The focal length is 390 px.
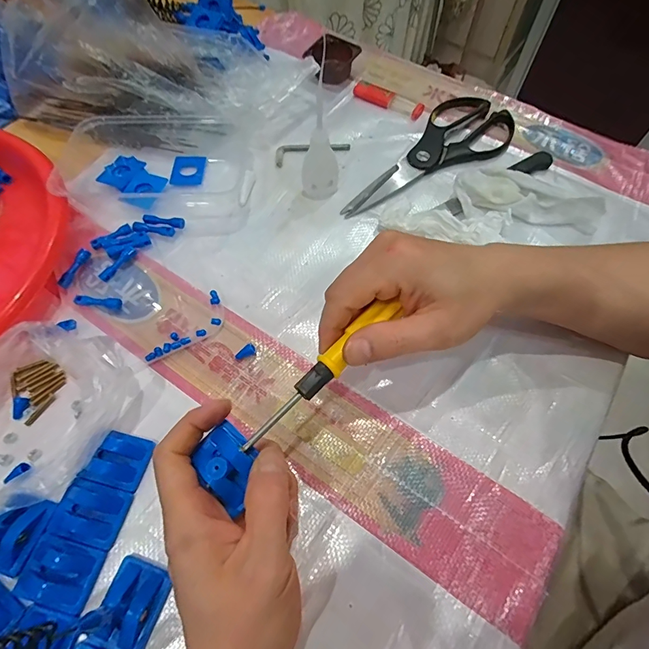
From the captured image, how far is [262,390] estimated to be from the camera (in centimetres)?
29.5

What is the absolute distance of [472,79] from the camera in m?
1.711

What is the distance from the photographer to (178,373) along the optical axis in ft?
0.995

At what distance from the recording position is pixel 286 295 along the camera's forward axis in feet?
1.108

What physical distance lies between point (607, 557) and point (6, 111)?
2.640ft

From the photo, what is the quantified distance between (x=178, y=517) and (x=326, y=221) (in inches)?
10.72

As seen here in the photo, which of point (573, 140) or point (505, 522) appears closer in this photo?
point (505, 522)

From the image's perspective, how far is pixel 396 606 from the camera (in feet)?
0.775

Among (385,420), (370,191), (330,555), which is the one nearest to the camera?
(330,555)

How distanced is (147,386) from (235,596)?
0.567 ft

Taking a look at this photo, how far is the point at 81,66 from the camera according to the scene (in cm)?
37.1

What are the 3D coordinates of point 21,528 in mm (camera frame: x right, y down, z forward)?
(-190, 128, 247)

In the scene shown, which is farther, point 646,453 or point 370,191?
point 646,453

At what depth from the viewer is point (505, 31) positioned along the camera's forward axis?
1593 mm

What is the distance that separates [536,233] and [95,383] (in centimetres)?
39.4

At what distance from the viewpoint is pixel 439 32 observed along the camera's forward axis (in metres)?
1.561

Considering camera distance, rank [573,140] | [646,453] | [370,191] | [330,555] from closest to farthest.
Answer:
[330,555] → [370,191] → [573,140] → [646,453]

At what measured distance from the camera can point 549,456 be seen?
275 millimetres

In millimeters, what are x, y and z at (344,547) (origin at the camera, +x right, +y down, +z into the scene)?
(13, 142, 250)

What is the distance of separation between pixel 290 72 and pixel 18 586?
0.479m

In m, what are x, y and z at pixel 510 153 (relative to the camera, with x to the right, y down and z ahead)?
(0.198, -0.182, 0.418)

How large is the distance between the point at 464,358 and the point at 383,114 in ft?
0.977

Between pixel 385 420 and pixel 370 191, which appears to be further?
pixel 370 191
